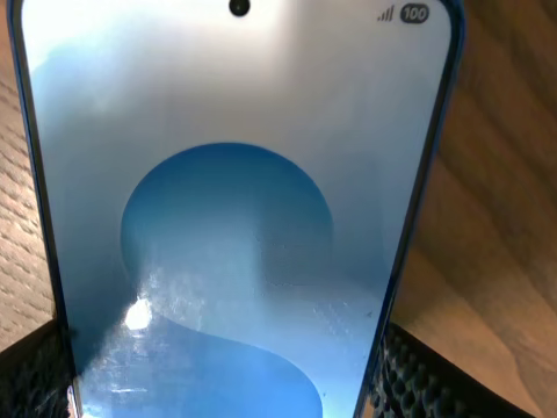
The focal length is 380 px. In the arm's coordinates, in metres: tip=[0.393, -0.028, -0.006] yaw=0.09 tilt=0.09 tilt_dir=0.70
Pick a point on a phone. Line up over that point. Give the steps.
Phone: pixel (234, 116)
Going straight down, the gripper lands at: (221, 342)
Gap right in the image ≈ 0.002 m
Gap up in the image ≈ 0.057 m
Image right, in the arm's axes = (cos(yaw), sin(yaw)) = (cos(0.09), sin(0.09)) = (0.996, 0.090)
Image up, in the arm's axes = (-sin(yaw), cos(yaw)) = (-0.090, 0.996)
Move = gap right × image right + gap up × image up = 0.002 × (0.996, 0.090) + 0.057 × (-0.090, 0.996) = (-0.003, 0.057) m
Goal = tip + move = (0.393, -0.028) + (-0.003, 0.057) = (0.390, 0.029) m
Distance to move = √((-0.003)² + 0.057²) = 0.057 m
Lined up before moving (within 0.02 m)? 0.057 ≥ 0.02, so no
